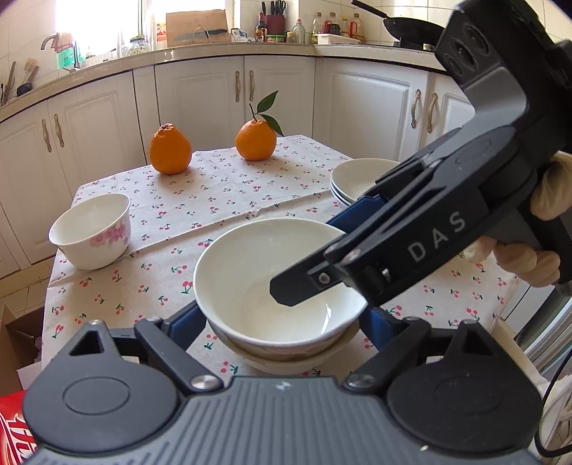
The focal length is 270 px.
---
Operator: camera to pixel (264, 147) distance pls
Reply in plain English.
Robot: The distance between the lens and pixel (264, 147) is 48.4 cm.
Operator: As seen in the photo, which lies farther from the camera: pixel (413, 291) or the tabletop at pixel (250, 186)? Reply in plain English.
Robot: Seen from the camera, of pixel (413, 291) and the tabletop at pixel (250, 186) the further one is the tabletop at pixel (250, 186).
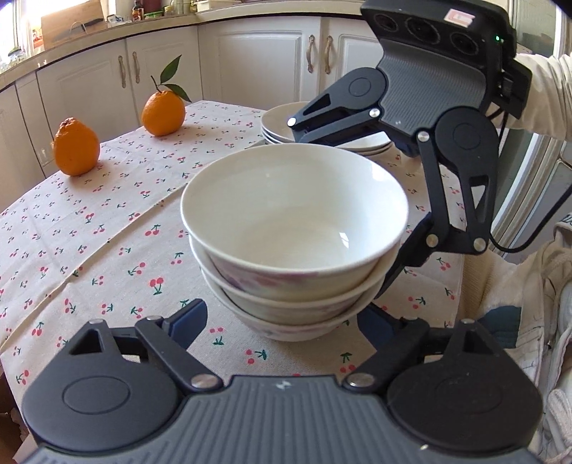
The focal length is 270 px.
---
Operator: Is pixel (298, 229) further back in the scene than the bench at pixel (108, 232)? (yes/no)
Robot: no
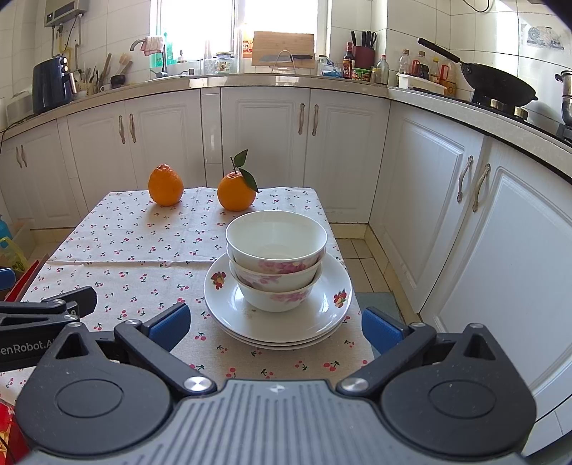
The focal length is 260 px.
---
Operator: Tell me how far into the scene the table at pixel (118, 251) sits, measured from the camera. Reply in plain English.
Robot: The z-distance from the camera to the table at pixel (118, 251) is 43.0 cm.
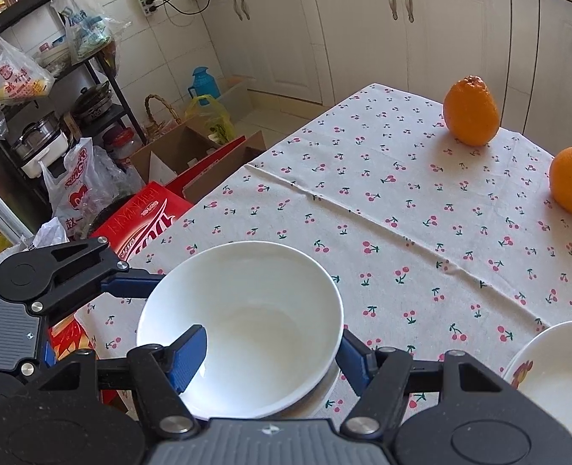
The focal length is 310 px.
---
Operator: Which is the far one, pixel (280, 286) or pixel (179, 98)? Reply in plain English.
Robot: Of pixel (280, 286) and pixel (179, 98), the more distant from the viewpoint is pixel (179, 98).
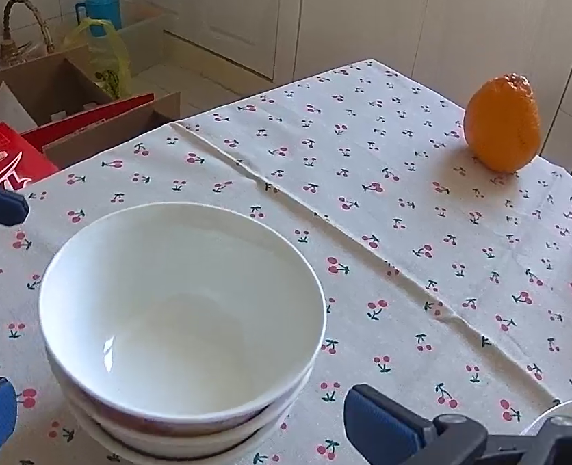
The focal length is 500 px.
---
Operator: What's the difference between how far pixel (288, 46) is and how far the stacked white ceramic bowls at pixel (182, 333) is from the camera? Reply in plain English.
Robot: The depth offset of pixel (288, 46) relative to the stacked white ceramic bowls at pixel (182, 333) is 123.5 cm.
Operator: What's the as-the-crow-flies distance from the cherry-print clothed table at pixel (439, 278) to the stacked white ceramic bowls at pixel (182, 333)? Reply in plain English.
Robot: distance from the cherry-print clothed table at pixel (439, 278) to the stacked white ceramic bowls at pixel (182, 333) is roughly 20.9 cm
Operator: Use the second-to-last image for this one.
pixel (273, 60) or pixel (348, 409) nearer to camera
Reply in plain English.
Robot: Between pixel (273, 60) and pixel (348, 409), the lens is nearest to pixel (348, 409).
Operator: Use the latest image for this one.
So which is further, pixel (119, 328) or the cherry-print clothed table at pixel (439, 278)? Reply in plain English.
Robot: Given pixel (119, 328) and the cherry-print clothed table at pixel (439, 278), the farther one from the lens is the cherry-print clothed table at pixel (439, 278).
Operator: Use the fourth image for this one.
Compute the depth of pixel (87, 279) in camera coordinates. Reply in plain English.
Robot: From the lens, pixel (87, 279) is about 15.9 cm away.
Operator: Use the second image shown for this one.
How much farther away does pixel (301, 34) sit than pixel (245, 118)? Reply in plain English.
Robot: From the camera, pixel (301, 34) is more distant than pixel (245, 118) by 25.6 cm.
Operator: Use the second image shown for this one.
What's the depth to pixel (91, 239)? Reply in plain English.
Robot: The z-distance from the camera to pixel (91, 239) is 22.4 cm.
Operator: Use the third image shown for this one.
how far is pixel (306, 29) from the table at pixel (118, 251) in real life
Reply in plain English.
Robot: The straight-line distance between the table at pixel (118, 251) and pixel (306, 29) is 162.9 cm.
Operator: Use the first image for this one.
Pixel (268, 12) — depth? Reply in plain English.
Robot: The camera is separated from pixel (268, 12) by 116.3 cm.
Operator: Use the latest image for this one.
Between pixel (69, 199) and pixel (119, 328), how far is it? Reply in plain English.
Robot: Measured point to point, pixel (119, 328) and pixel (69, 199) are 19.2 cm apart.
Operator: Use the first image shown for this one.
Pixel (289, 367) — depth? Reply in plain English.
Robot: Along the camera's viewing axis, pixel (289, 367) is 12.1 cm out.
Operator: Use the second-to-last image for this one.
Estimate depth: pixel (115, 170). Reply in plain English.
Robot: From the lens, pixel (115, 170) is about 106.3 cm away.
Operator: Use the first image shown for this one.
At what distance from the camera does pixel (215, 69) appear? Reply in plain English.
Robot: Pixel (215, 69) is at a depth of 90.6 cm.
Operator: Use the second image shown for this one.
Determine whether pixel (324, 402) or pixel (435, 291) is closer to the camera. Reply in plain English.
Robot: Of pixel (435, 291) and pixel (324, 402), the one nearer the lens is pixel (324, 402).
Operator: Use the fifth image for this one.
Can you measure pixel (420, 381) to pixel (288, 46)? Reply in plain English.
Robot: Measured point to point, pixel (420, 381) and pixel (288, 46) are 132.8 cm apart.
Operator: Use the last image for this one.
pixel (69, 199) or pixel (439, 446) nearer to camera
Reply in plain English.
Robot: Between pixel (69, 199) and pixel (439, 446), the one more in the foreground is pixel (439, 446).
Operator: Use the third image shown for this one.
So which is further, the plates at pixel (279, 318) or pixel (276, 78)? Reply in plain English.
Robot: Comparing how far the plates at pixel (279, 318) and pixel (276, 78) are from the camera, the farther is pixel (276, 78).
